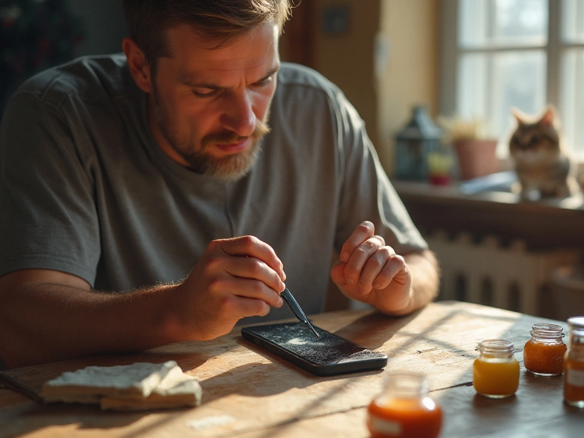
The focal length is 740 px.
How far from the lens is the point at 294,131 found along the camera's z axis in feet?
6.06

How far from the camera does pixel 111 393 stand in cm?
101

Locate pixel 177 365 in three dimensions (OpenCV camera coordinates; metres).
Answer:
(-0.17, 0.22, 1.13)

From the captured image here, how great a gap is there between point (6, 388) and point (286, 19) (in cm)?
100

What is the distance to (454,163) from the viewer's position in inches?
130

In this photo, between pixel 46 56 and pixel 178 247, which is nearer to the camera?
pixel 178 247

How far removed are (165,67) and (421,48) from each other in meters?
2.03

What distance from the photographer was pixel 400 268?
1.36 m

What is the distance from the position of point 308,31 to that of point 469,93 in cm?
86

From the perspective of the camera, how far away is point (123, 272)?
163cm

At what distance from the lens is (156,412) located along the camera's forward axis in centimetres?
100

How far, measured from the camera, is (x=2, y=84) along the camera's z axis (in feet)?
11.8

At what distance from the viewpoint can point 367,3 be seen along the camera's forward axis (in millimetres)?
3247

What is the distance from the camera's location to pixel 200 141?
1.57 metres

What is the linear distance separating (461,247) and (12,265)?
195 centimetres

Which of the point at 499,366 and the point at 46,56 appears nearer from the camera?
the point at 499,366

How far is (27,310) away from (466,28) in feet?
8.26

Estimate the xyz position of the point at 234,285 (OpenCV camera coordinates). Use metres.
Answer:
(-0.09, 0.10, 1.17)

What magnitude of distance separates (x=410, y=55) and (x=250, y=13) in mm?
1979

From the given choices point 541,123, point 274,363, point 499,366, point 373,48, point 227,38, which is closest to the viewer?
point 499,366

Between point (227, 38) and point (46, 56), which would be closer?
point (227, 38)

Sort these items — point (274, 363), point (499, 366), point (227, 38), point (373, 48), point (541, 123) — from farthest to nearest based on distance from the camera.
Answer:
point (373, 48) → point (541, 123) → point (227, 38) → point (274, 363) → point (499, 366)

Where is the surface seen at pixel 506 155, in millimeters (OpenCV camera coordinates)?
(922, -274, 3123)
